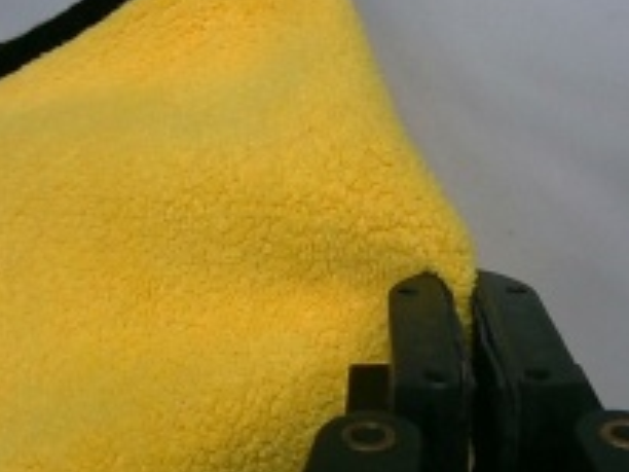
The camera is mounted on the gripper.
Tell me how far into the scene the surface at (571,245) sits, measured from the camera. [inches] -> 5.6 inches
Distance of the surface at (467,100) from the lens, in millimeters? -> 171 millimeters
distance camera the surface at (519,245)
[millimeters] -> 146 millimeters
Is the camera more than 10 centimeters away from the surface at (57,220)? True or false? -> true
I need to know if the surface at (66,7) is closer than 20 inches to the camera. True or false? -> true
